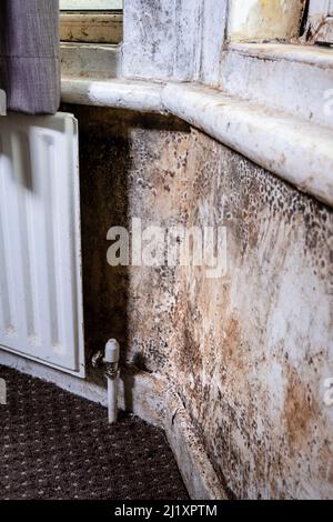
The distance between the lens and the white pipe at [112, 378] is 1.5 m.
